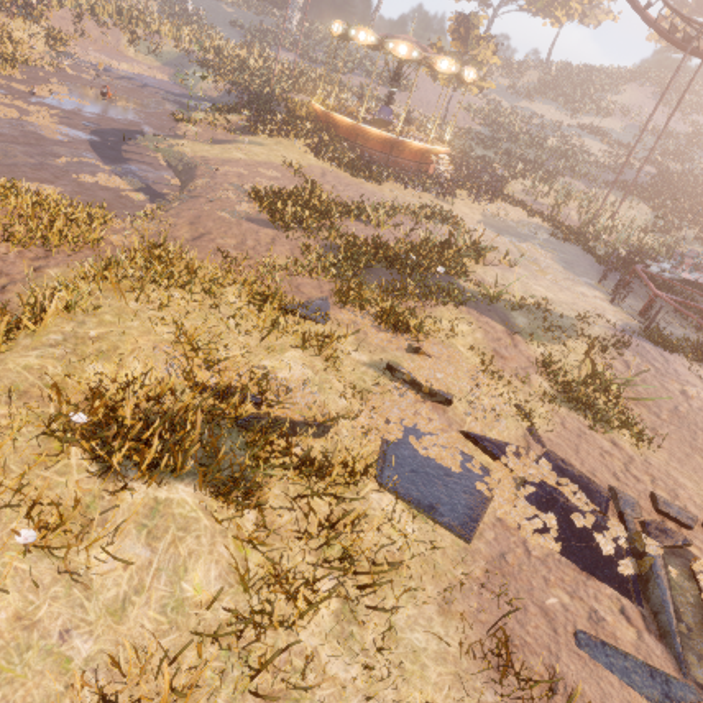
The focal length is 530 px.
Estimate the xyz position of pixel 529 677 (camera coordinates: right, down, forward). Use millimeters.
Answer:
(1620, 2985, 4767)

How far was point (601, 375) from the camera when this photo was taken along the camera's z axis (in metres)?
10.9

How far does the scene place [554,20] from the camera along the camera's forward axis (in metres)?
57.4

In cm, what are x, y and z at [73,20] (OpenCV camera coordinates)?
(-1645, -1944, 3103)

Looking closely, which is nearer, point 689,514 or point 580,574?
point 580,574

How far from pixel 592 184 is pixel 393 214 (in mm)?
26869

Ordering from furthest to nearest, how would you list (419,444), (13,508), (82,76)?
1. (82,76)
2. (419,444)
3. (13,508)

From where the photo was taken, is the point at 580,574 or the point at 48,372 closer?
the point at 48,372

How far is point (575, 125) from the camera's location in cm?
5214

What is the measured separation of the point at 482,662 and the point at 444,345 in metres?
6.02

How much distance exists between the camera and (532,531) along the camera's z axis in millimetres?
6656

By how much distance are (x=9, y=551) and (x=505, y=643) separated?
443 cm

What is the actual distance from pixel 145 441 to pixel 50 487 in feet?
3.52

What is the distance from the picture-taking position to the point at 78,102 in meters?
20.0

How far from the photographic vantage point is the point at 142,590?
4369 millimetres

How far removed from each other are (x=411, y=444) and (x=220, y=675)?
13.4 ft

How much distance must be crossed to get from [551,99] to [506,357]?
58.9 meters

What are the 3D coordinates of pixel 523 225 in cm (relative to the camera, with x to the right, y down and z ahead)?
(747, -546, 2349)

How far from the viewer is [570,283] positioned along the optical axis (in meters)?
17.8

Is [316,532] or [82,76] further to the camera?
[82,76]

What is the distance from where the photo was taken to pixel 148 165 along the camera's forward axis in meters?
15.9

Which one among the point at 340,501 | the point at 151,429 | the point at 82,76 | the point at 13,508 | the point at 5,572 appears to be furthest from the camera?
the point at 82,76

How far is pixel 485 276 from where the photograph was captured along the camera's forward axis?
1491 centimetres
